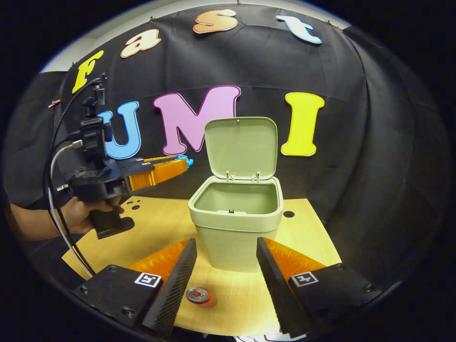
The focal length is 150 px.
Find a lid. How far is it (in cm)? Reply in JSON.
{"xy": [241, 137], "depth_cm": 37.6}
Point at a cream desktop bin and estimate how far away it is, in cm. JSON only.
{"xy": [236, 205], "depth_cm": 50.3}
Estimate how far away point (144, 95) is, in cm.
48.4
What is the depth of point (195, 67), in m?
0.427
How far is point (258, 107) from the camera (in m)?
0.489
